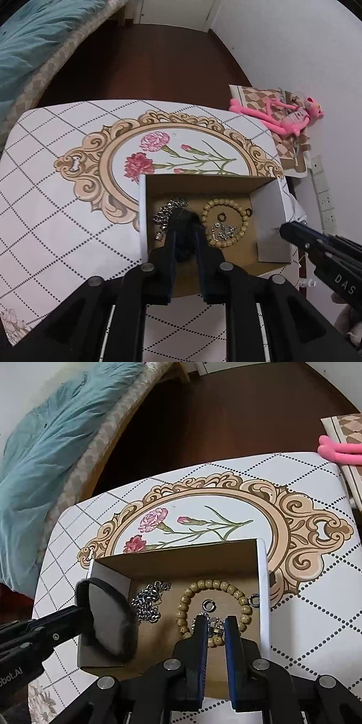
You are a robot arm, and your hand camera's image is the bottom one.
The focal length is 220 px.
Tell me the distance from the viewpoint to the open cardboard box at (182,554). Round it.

Estimated at 20cm.

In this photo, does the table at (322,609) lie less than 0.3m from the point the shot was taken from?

yes

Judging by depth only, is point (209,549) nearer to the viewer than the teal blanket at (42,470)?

yes

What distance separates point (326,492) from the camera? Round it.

Estimated at 22cm.

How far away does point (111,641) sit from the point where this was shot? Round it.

Somewhere near 17cm.

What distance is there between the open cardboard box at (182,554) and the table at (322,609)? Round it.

About 15cm apart.

